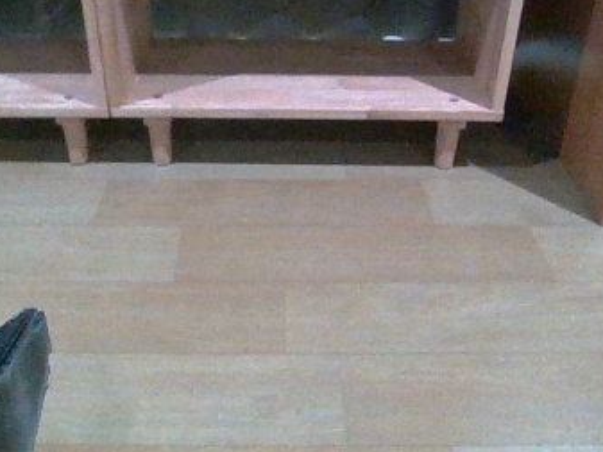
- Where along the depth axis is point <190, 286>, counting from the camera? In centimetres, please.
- 91.4 cm
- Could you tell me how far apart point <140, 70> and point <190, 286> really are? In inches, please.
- 16.4 in
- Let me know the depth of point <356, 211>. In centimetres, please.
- 104.2 cm
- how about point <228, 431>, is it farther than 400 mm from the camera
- Yep
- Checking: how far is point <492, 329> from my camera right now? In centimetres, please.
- 86.7 cm
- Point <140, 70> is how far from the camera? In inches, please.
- 44.8 in
